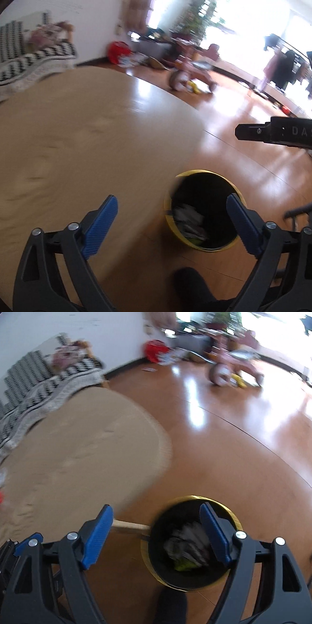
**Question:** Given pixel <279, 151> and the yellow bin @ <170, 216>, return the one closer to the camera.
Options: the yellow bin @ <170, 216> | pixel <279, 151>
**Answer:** the yellow bin @ <170, 216>

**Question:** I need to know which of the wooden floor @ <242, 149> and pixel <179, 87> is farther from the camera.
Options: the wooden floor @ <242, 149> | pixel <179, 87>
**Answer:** pixel <179, 87>

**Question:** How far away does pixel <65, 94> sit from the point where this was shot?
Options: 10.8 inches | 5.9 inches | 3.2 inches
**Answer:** 10.8 inches

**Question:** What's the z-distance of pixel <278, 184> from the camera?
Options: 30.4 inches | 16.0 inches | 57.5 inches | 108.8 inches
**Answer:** 30.4 inches

